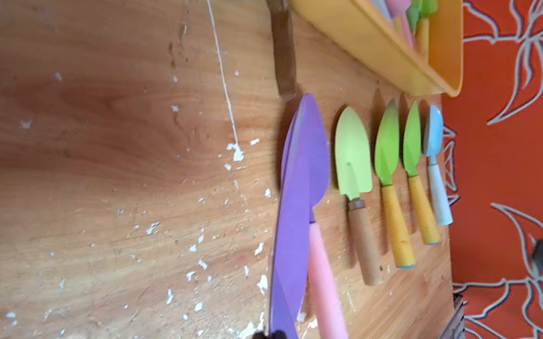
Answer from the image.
Q1. Please report the distance between the lens and pixel (x=167, y=213). Give it in centimeters.
A1. It's roughly 18.5cm from the lens.

Q2. please estimate depth for pixel (x=0, y=169)
Give it in centimeters.
A2. 13.1cm or so.

Q3. Where along the depth axis is pixel (x=374, y=97), counting from the camera, in centimeters?
A3. Depth: 40.1cm.

Q4. I want to know how far pixel (x=362, y=311) is from the camera. Give it in centimeters.
A4. Roughly 35.3cm.

Q5. Where along the depth axis is pixel (x=151, y=124), counting from the camera, in centimeters?
A5. Approximately 18.2cm.

